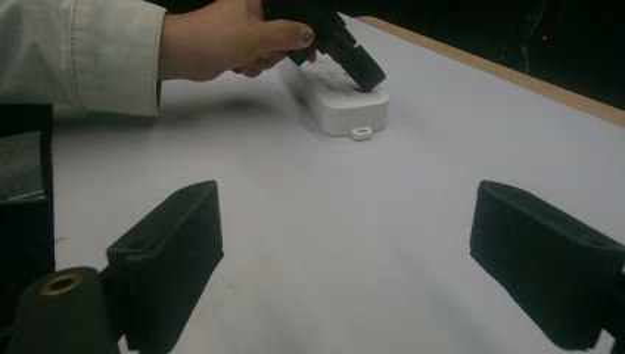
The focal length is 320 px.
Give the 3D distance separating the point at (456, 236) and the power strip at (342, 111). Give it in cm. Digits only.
14.4

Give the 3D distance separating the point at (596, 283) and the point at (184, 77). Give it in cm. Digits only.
31.7

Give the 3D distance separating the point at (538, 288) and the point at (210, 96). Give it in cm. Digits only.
35.9

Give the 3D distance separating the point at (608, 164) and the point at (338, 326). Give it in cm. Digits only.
29.6

